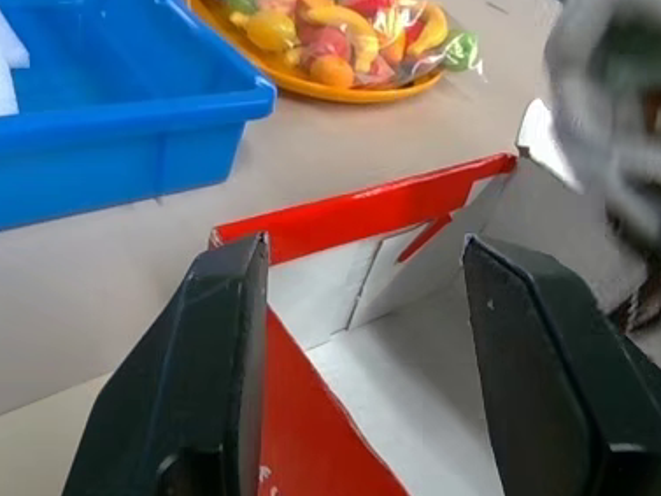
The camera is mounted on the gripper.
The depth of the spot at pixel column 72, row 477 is 62 millimeters.
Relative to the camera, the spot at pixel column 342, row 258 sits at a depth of 256 millimeters.
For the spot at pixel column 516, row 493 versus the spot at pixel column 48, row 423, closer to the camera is the spot at pixel column 516, row 493.
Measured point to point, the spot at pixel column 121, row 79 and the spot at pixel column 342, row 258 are 231 millimeters apart.
